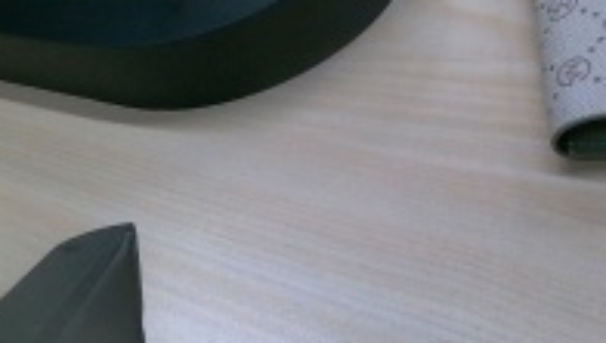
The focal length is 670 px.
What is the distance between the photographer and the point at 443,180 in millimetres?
185

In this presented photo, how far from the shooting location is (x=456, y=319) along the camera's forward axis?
15.9 centimetres

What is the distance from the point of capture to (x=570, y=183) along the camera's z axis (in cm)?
17.3

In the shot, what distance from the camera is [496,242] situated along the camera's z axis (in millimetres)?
169

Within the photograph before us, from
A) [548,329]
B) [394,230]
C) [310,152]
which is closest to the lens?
[548,329]

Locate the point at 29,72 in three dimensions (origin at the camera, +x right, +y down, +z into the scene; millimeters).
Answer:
(-101, -36, 254)

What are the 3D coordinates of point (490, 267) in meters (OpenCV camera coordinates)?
(0.047, 0.024, 0.165)

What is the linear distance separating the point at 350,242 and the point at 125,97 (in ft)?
0.339

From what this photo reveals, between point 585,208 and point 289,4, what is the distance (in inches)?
4.10

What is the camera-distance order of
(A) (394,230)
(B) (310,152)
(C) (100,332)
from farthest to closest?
(B) (310,152) → (A) (394,230) → (C) (100,332)

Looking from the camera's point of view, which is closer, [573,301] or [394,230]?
[573,301]

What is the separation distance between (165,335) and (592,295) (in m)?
0.108

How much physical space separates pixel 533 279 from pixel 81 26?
207 millimetres

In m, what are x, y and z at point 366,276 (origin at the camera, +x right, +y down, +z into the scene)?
(0.017, 0.027, 0.173)

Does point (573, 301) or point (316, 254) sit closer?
point (573, 301)

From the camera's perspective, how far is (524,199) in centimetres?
17.4

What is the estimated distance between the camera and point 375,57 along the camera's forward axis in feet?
0.730

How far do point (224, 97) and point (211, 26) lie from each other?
4.1 centimetres

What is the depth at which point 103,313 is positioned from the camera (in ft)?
0.270

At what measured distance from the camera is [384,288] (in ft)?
0.555

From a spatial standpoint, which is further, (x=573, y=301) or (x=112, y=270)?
(x=573, y=301)

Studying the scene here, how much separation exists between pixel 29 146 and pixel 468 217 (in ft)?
0.519

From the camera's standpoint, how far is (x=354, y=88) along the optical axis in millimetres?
216
